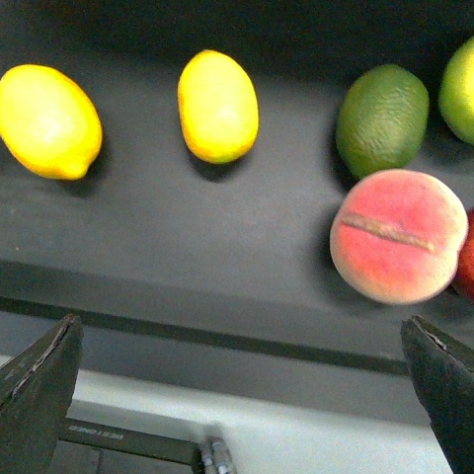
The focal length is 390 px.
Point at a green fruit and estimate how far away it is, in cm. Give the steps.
Position in the image: (382, 116)
Edge pixels: (339, 114), (425, 130)
Apparent size = sqrt((425 - 339)^2 + (130 - 114)^2) = 87 px
True size: about 5.5 cm
Depth = focal length * true size / apparent size = 390 * 5.5 / 87 = 24.7 cm
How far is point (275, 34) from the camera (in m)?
0.31
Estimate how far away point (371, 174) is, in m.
0.26
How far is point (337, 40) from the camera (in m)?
0.31
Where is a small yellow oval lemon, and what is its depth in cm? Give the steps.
Position in the image: (46, 122)
Edge pixels: (20, 161), (73, 81)
Apparent size = sqrt((73 - 20)^2 + (161 - 81)^2) = 96 px
True size: about 6.6 cm
Depth = focal length * true size / apparent size = 390 * 6.6 / 96 = 26.8 cm
